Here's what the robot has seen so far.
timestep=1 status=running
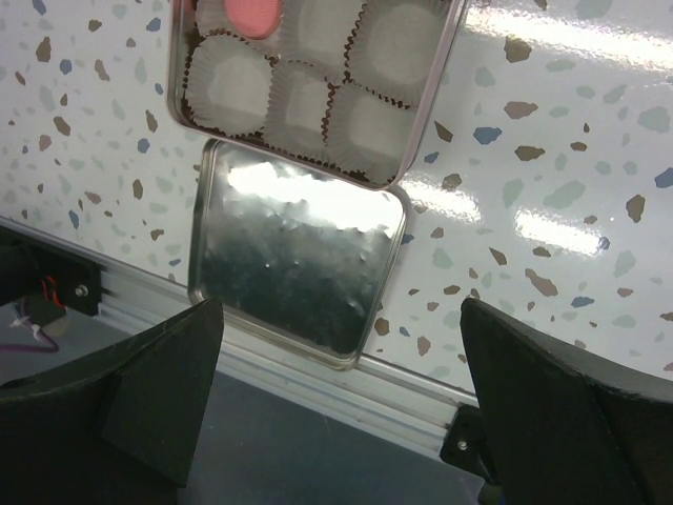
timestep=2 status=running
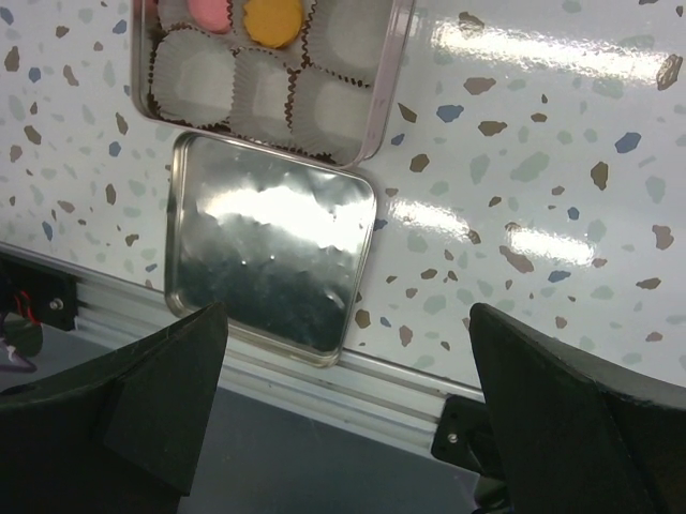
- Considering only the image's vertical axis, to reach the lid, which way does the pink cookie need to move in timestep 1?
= down
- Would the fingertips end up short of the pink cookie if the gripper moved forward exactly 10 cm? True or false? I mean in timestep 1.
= True.
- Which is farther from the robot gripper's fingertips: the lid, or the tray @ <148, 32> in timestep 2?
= tray
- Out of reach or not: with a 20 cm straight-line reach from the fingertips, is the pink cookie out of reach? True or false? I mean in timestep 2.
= True.
